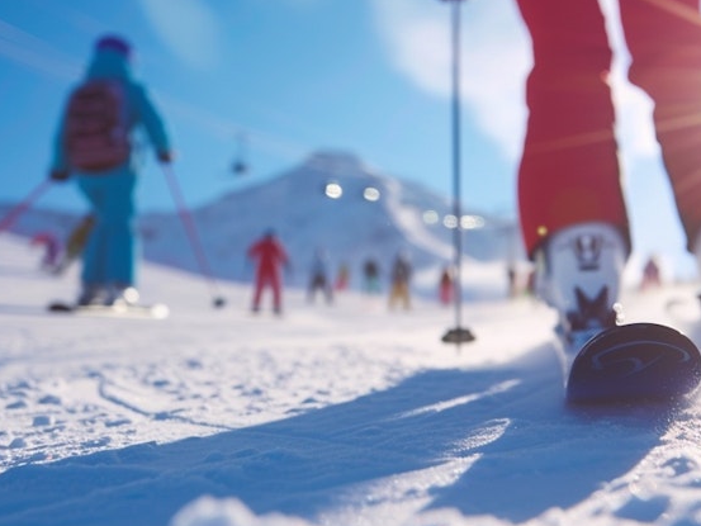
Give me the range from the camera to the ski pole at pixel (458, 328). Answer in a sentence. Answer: The depth of the ski pole at pixel (458, 328) is 6.9 feet.
